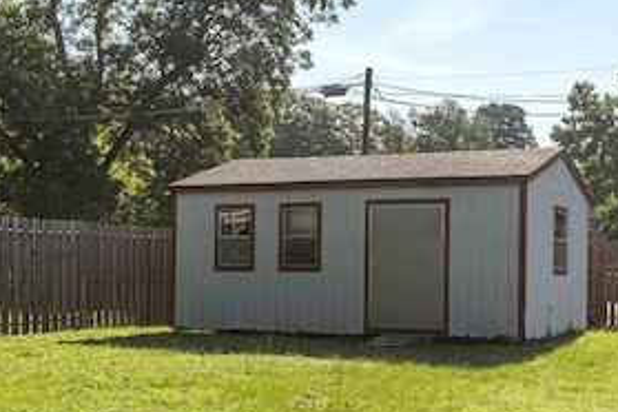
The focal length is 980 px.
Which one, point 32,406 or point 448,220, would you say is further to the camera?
point 448,220

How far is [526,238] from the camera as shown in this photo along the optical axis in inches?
528

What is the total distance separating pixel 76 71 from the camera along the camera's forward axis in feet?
91.5

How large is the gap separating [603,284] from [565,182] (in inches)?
123

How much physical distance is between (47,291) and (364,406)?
29.0ft

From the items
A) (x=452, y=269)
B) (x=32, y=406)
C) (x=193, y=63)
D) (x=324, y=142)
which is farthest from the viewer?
(x=324, y=142)

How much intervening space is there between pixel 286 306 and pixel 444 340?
2.66 m

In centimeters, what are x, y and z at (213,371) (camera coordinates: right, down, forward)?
(-94, 167, 1026)

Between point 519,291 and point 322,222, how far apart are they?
3.30m

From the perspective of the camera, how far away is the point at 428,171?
1438 centimetres

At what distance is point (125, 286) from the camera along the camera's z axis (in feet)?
57.2

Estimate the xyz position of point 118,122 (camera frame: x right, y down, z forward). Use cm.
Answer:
(-528, -236, 2859)

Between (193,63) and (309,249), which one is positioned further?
(193,63)

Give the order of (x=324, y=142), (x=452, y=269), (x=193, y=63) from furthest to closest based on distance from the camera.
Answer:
(x=324, y=142) > (x=193, y=63) > (x=452, y=269)

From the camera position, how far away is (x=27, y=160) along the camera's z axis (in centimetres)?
2732

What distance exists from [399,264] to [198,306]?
3.68 m

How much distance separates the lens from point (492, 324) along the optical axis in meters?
13.6

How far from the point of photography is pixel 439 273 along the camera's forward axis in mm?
14113

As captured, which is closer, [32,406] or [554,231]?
[32,406]

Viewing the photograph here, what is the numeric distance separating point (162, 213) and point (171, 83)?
13.8 ft

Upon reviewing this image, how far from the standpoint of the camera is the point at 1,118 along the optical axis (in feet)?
88.3

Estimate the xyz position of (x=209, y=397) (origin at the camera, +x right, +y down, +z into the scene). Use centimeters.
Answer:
(-81, 160, 846)

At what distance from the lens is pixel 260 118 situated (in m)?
29.5
